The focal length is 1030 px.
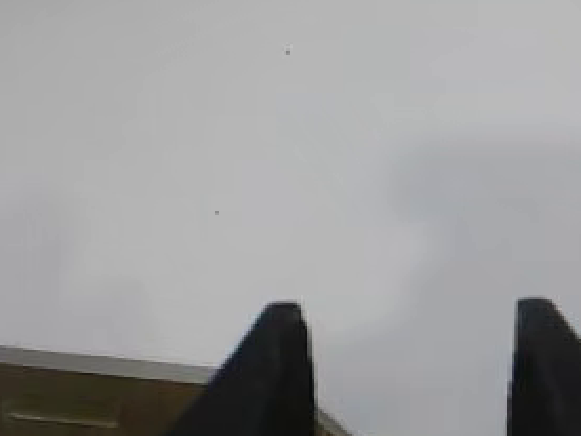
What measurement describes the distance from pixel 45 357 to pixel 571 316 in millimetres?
192

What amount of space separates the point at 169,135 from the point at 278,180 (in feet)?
0.171

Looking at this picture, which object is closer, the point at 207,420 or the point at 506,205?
the point at 207,420

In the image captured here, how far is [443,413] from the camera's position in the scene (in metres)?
0.358

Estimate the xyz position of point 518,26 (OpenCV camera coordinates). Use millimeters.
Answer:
(101, -85, 446)

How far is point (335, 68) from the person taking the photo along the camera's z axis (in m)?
0.445

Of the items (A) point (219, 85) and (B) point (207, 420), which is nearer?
(B) point (207, 420)

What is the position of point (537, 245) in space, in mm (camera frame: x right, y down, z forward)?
(94, 11, 388)

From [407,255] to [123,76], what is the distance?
15.1 centimetres

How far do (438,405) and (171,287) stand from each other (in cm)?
11.0

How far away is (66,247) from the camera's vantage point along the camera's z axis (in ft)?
1.350

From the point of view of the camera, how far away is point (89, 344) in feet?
1.275

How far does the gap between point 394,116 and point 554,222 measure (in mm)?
82

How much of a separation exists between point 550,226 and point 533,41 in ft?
0.311

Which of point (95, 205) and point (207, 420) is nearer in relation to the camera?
point (207, 420)

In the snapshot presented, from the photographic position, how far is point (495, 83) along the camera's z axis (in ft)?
1.416

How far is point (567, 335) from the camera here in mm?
102

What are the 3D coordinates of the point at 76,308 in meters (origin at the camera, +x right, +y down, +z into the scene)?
(-0.078, 0.033, 0.397)

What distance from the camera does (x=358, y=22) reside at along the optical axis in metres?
0.457

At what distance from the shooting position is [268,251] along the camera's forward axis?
0.400m

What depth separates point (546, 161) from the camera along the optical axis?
0.408 m
